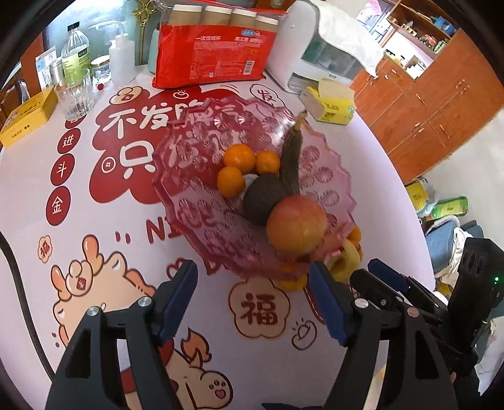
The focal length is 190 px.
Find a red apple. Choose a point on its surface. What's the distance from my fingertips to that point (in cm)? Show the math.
Where the fingertips would meet: pixel (250, 264), depth ≈ 13.1 cm
Red apple: pixel (296, 224), depth ≈ 18.5 cm
Forward = object depth - fingertip depth = 18.5 - 13.1 = 5.4 cm
Right of the fingertips ≈ 4.5 cm
Down from the fingertips ≈ -2.5 cm
Total distance = √(forward² + right² + down²) = √(5.4² + 4.5² + (-2.5)²) = 7.5 cm
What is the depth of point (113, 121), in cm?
26.2
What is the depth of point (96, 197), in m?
0.21
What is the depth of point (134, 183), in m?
0.24
